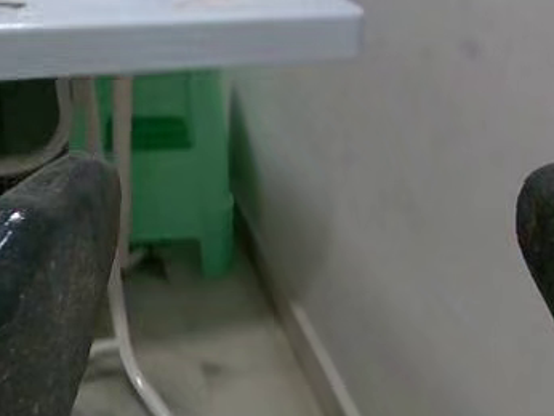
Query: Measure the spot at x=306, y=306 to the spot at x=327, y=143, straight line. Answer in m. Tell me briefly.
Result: approx 0.327 m
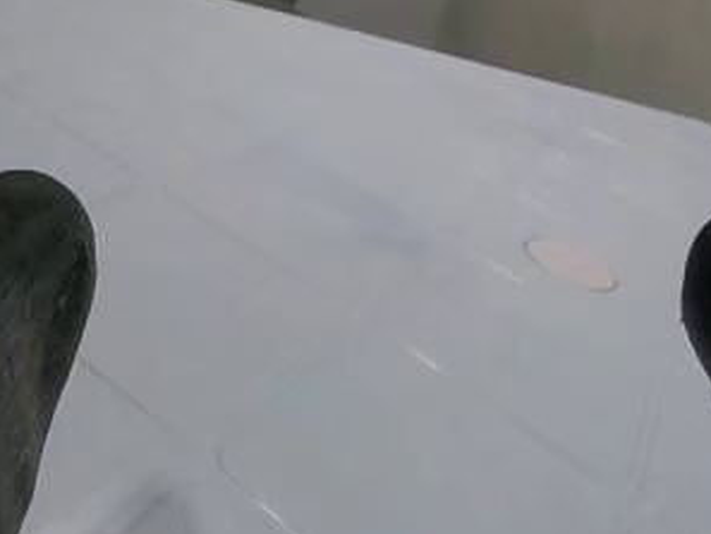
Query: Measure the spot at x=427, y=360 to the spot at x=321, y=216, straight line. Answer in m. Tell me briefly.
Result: approx 0.111 m
